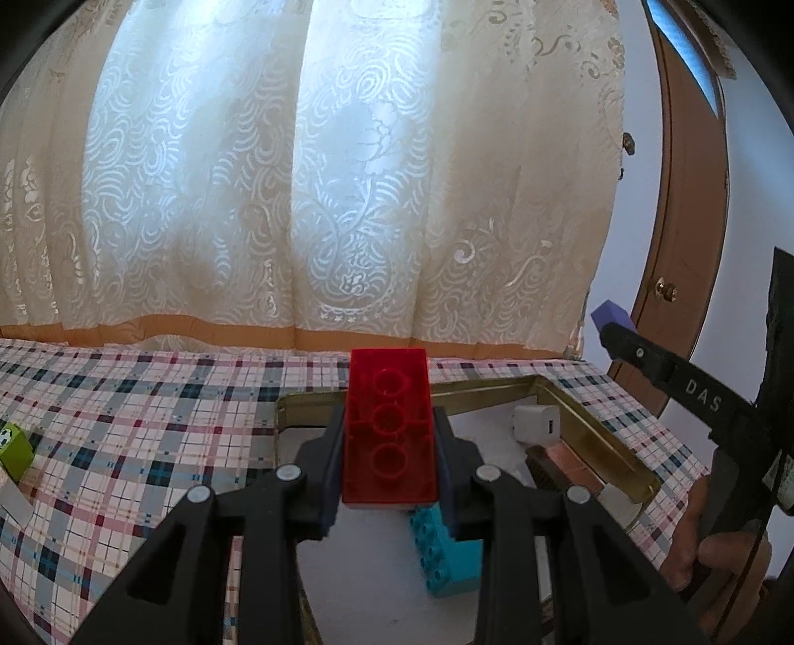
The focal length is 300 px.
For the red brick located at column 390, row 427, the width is 32 mm.
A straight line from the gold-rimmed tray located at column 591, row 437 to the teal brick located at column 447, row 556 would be 214 mm long.
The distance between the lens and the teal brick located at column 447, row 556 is 131 mm.
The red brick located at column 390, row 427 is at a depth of 110 mm.
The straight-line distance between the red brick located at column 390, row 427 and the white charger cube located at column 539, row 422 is 190 mm.
